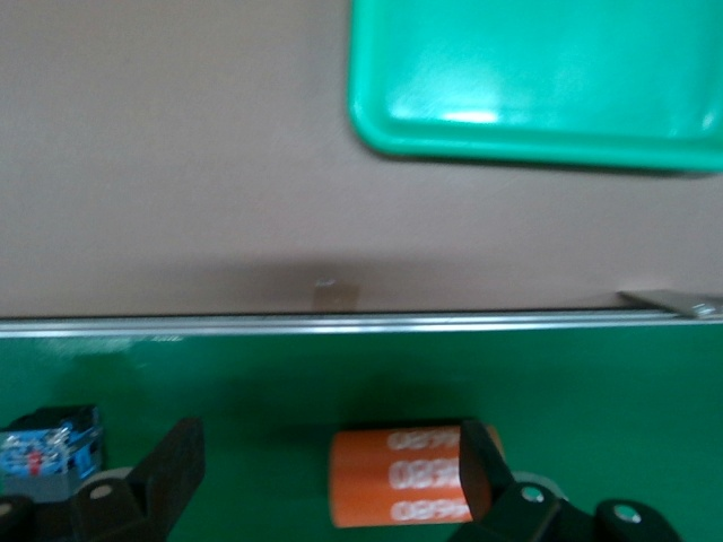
What planar move lines the claw up with the green tray at 563,81, no forward motion?
[A] 13.6 centimetres to the right / 16.5 centimetres up
[B] 13.6 centimetres to the left / 16.5 centimetres down
[C] 13.6 centimetres to the left / 16.5 centimetres up
[D] 13.6 centimetres to the right / 16.5 centimetres down
[A]
What's the range from the camera to the green tray at 563,81?
[A] 27.0 centimetres
[B] 13.2 centimetres
[A]
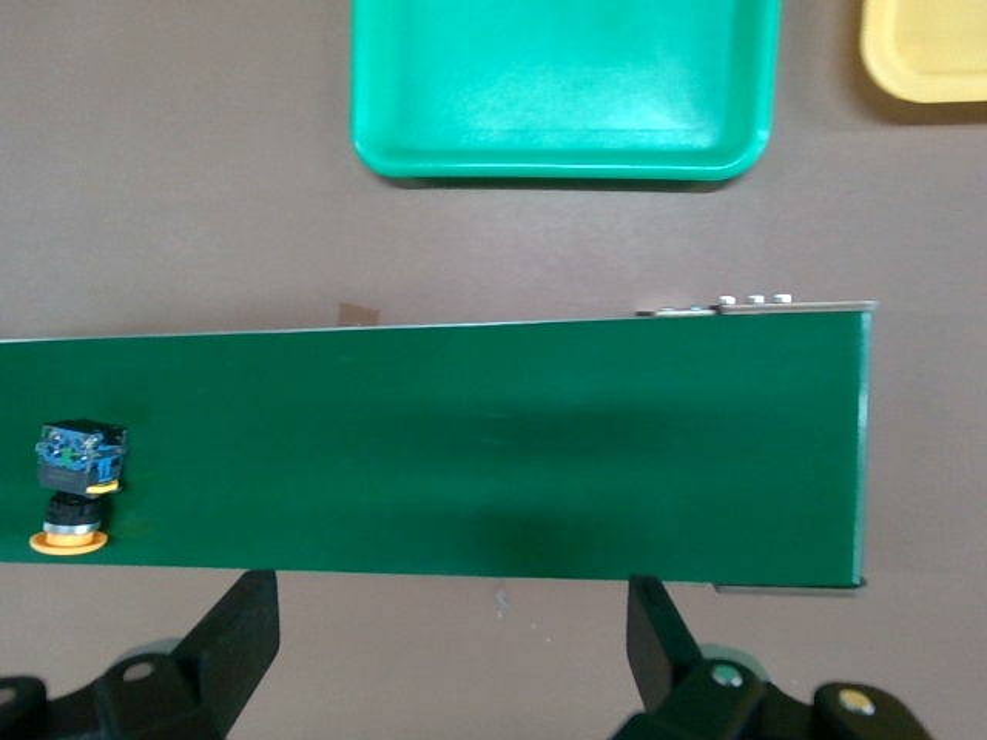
What planar move lines the claw up with the yellow tray at 922,47, no forward motion?
[A] 25.9 centimetres to the right / 22.6 centimetres down
[B] 25.9 centimetres to the left / 22.6 centimetres up
[C] 25.9 centimetres to the right / 22.6 centimetres up
[D] 25.9 centimetres to the left / 22.6 centimetres down
[C]
What's the range from the camera to the yellow tray at 922,47?
[A] 24.1 centimetres
[B] 48.9 centimetres
[C] 34.3 centimetres
[C]
